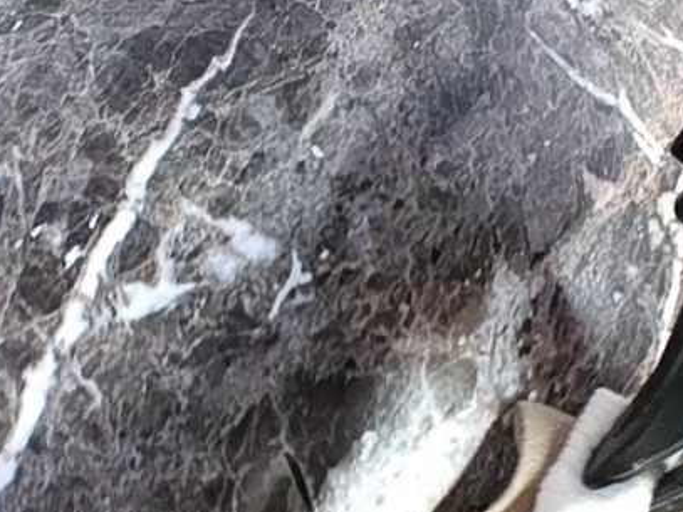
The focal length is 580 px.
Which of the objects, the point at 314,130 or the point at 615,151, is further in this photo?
the point at 615,151

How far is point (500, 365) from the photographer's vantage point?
15.7cm

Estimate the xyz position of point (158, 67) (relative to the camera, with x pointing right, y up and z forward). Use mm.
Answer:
(-51, 52, 149)

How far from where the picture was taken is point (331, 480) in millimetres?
139

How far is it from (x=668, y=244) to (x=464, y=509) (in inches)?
4.70

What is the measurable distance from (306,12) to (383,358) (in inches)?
4.09

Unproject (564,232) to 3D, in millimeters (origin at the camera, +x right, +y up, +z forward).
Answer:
(70, 7, 172)

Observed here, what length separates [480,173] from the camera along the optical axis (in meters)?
0.169

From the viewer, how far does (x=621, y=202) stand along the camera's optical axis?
18.2cm

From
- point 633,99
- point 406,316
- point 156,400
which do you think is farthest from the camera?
point 633,99

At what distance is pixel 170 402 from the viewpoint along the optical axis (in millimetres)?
133

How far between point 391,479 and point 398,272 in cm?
5.5

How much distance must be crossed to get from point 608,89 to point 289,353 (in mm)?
149

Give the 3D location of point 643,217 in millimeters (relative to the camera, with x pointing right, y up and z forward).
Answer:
(106, 14, 183)

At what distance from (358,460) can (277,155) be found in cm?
8.3

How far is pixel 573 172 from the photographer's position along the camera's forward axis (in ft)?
0.586

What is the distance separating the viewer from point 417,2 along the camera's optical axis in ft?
0.578

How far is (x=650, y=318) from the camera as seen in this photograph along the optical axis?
0.176 m

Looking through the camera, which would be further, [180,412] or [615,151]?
[615,151]

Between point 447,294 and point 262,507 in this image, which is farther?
point 447,294

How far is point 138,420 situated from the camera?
130 mm

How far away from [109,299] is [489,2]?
155 millimetres

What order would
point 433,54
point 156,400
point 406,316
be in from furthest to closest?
point 433,54, point 406,316, point 156,400
